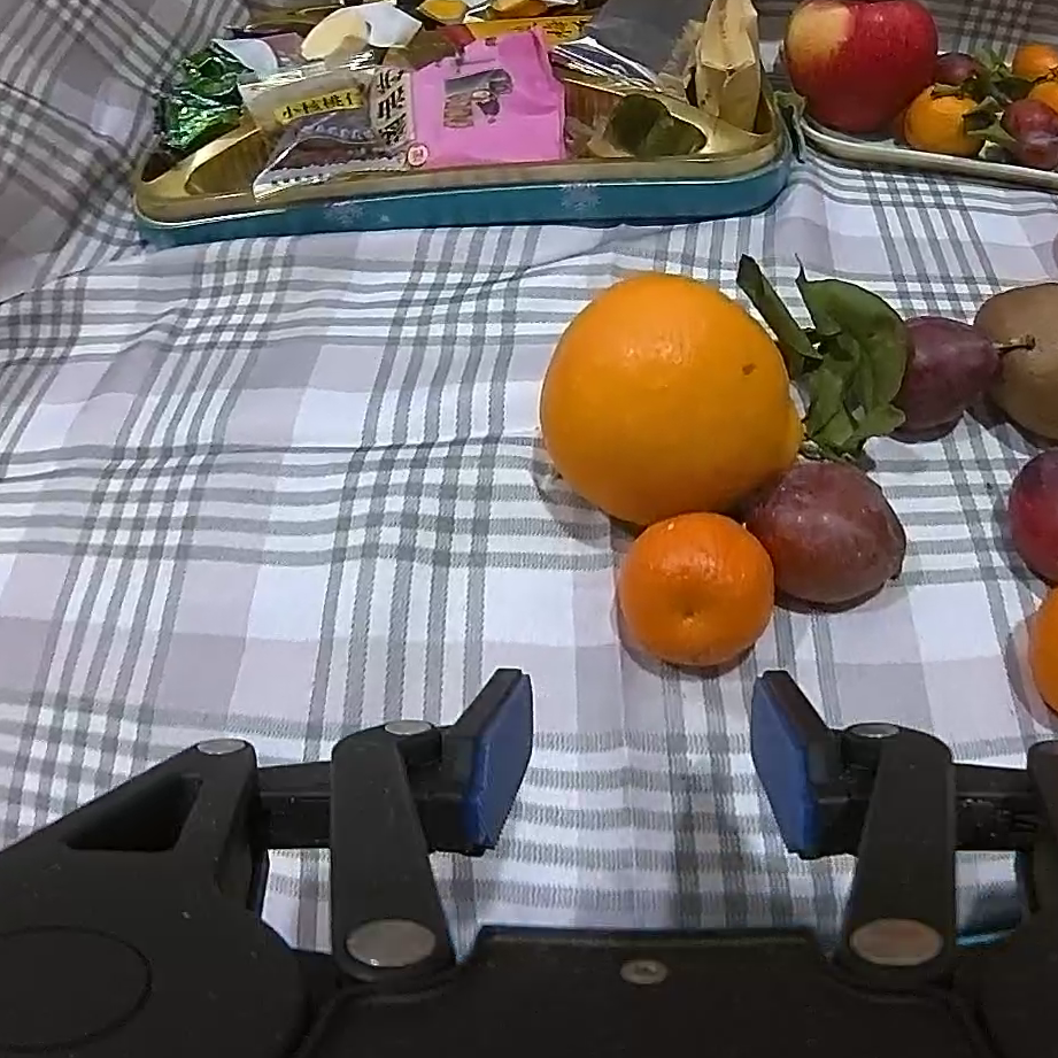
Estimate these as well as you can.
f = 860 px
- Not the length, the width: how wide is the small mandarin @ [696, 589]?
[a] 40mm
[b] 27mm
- a
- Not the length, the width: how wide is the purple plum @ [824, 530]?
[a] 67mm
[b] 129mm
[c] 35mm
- c
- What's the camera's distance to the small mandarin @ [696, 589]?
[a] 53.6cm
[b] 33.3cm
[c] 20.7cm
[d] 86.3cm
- c
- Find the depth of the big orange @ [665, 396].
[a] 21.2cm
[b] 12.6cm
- a
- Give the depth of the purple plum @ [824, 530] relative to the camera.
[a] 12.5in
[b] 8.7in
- b
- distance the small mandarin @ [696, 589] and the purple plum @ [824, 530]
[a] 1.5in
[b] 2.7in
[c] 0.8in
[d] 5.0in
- a
